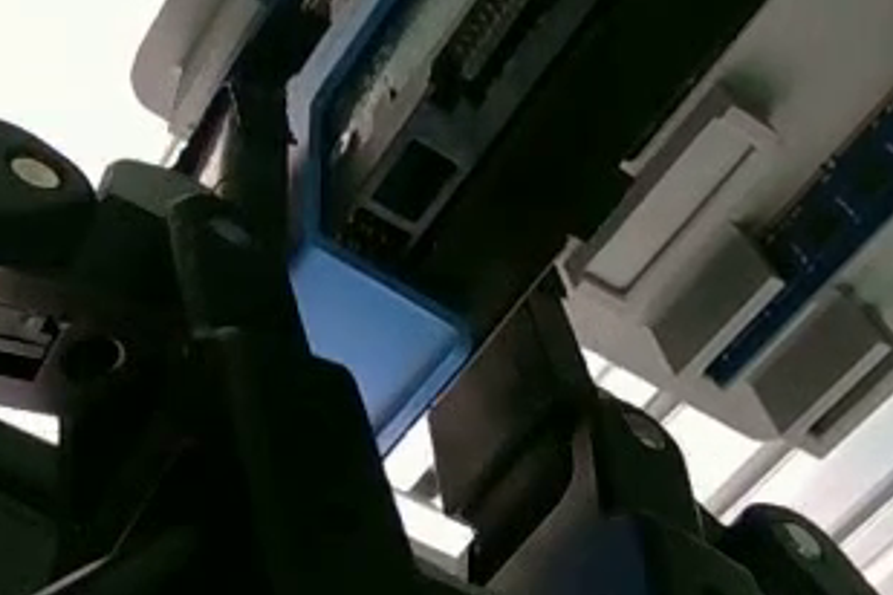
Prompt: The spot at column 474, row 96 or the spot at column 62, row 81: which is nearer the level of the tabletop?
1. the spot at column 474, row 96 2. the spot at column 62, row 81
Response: 2. the spot at column 62, row 81

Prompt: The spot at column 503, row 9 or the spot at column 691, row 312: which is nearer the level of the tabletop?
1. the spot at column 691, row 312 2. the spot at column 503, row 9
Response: 1. the spot at column 691, row 312

